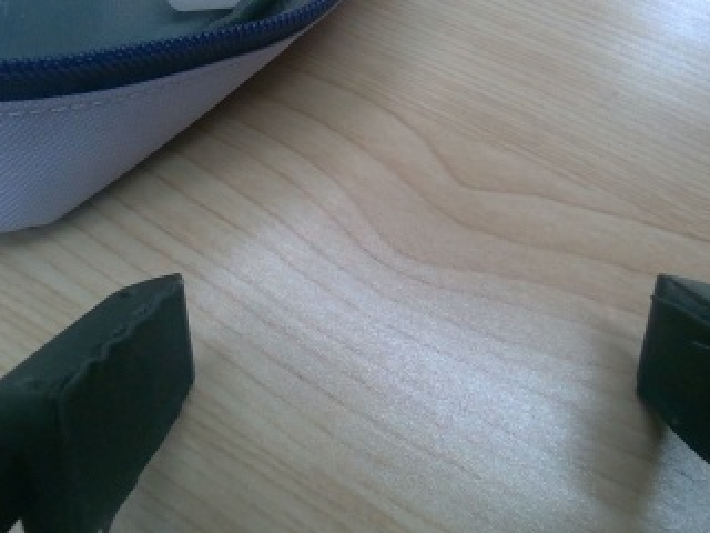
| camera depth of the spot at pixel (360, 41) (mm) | 144 |
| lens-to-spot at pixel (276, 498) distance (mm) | 88 |
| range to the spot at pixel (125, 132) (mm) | 103 |
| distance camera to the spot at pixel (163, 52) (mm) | 93 |
